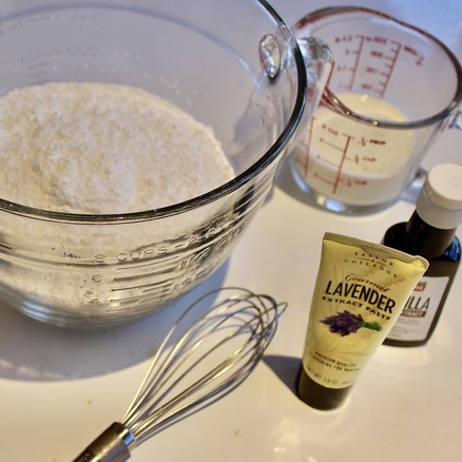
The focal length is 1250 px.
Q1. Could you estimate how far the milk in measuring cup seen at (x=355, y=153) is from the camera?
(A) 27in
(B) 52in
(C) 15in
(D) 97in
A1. A

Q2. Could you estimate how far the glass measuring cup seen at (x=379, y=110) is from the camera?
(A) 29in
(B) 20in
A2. A

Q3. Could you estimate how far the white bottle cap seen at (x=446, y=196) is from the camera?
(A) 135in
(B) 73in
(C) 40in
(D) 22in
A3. D

